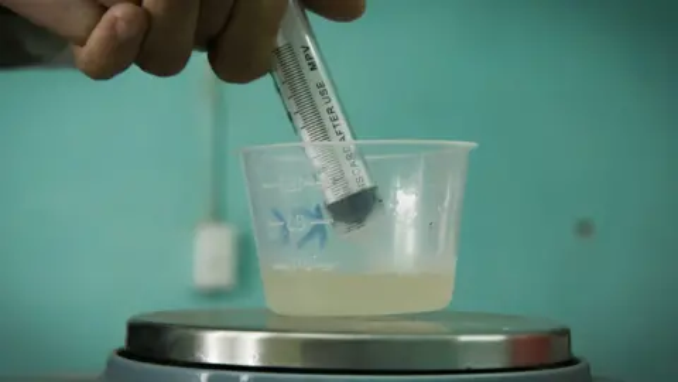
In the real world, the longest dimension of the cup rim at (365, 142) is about 7 cm.
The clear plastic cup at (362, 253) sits 42 cm from the camera.
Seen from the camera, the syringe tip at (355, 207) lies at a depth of 42 cm.
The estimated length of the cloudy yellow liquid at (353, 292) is 6 cm.
